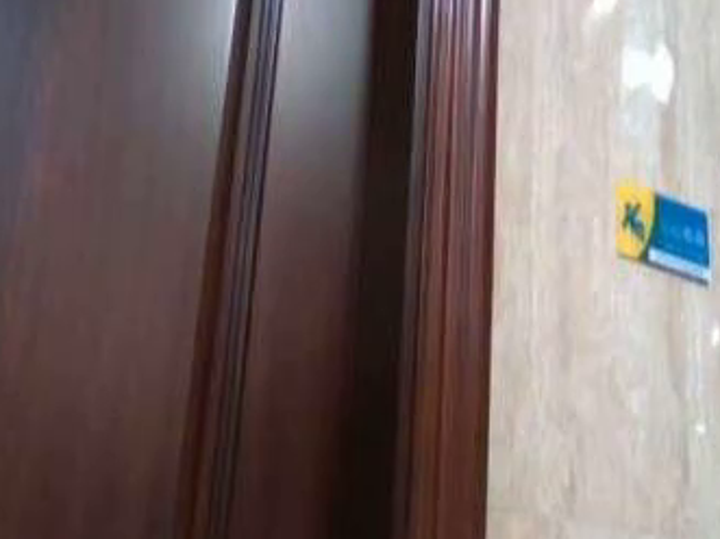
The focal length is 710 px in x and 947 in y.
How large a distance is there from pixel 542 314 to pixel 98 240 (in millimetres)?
400

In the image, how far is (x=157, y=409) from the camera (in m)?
0.595

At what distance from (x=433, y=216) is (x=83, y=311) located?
30.7cm

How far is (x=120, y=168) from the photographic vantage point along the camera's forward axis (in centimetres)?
63.4

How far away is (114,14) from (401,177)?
11.57 inches

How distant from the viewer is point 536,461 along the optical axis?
616mm

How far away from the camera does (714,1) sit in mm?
850

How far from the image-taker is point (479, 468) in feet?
1.884

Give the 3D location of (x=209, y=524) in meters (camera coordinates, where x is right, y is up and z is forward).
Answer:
(-0.129, -0.163, 0.589)

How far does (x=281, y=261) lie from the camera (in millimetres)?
673

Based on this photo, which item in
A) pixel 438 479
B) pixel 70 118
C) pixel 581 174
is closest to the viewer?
pixel 438 479

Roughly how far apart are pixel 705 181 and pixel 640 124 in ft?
0.288

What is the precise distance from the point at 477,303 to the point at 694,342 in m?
0.254

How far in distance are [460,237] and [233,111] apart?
239 mm

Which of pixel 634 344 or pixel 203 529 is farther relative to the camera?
pixel 634 344

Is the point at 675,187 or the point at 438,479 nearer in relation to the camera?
the point at 438,479

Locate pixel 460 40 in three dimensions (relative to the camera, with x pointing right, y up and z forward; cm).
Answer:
(9.0, 15.8, 67.7)

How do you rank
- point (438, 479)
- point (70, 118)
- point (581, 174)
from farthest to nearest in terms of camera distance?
point (581, 174), point (70, 118), point (438, 479)

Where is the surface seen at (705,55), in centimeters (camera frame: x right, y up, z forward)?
(37.8, 17.5, 82.4)

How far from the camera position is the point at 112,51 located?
0.658 m

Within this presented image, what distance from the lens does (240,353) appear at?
636 mm

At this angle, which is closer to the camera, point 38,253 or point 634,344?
point 38,253

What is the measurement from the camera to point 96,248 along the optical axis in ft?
1.993
